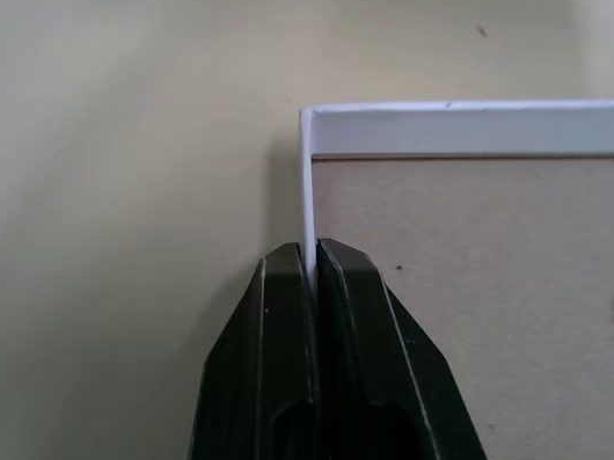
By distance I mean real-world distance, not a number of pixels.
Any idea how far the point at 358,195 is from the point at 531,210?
Close to 47mm.
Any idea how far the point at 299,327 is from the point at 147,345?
Close to 54mm.
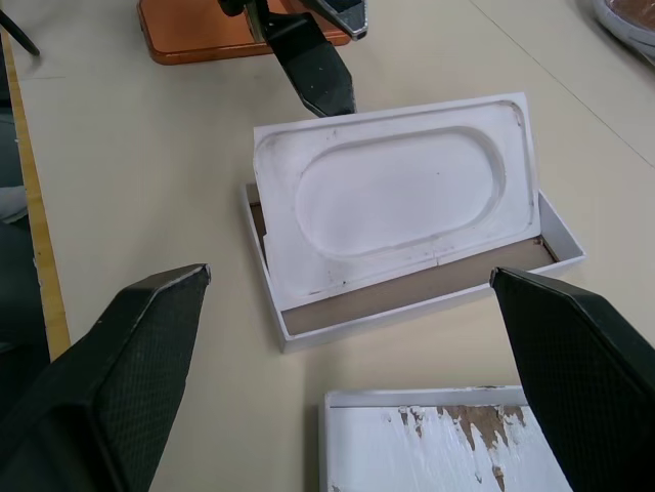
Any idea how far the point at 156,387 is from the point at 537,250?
Close to 234mm.
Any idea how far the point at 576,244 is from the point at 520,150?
Close to 64mm.
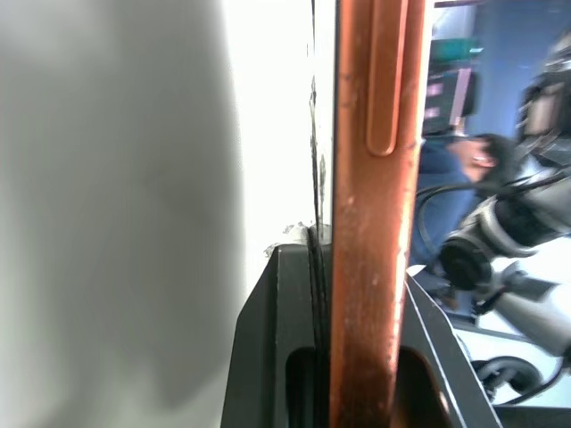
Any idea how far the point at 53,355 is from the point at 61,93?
Close to 57mm.
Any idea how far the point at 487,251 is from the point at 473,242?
Close to 15mm.
